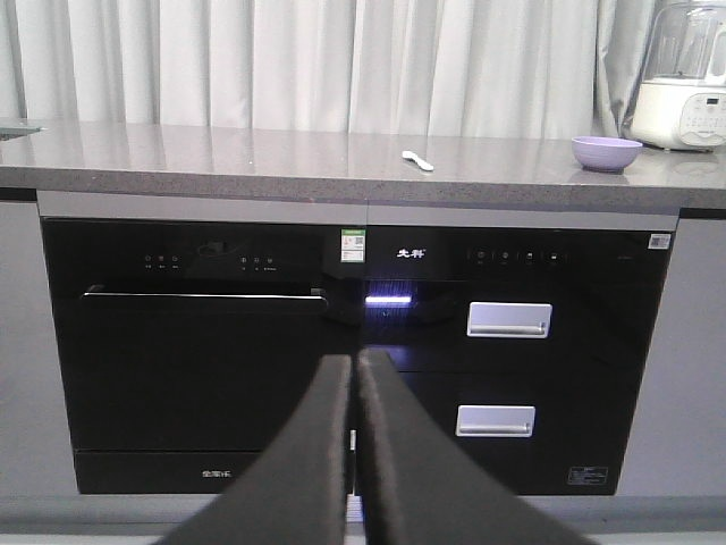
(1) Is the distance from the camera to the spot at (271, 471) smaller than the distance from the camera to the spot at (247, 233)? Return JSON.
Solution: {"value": true}
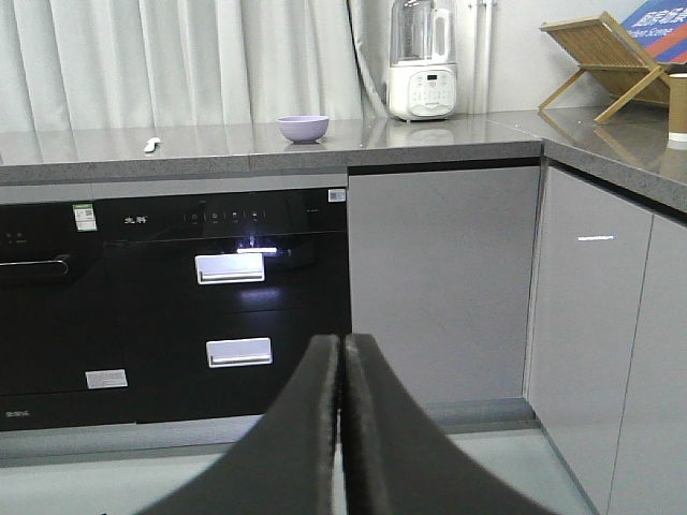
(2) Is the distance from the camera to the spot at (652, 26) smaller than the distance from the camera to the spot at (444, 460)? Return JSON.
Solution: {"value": false}
